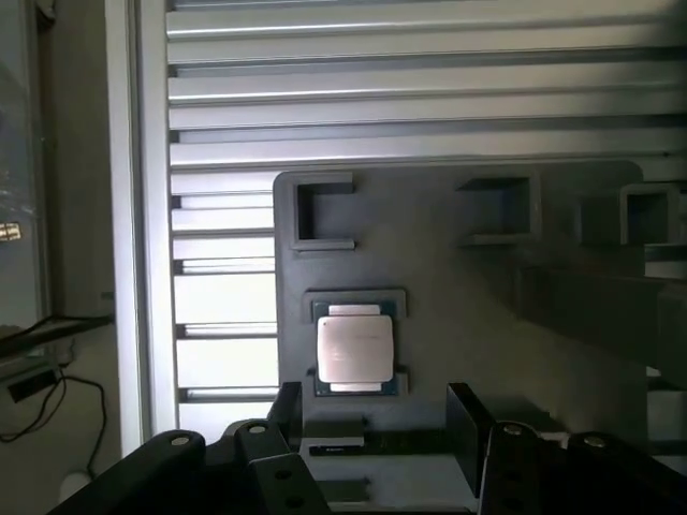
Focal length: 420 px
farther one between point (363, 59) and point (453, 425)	Point (363, 59).
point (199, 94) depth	25.3 centimeters.
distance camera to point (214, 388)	25.8 centimeters.
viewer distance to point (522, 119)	24.9 centimeters.
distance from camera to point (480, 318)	24.6 centimeters.
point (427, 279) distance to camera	24.6 centimeters.
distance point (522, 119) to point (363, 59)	10.1 centimeters.
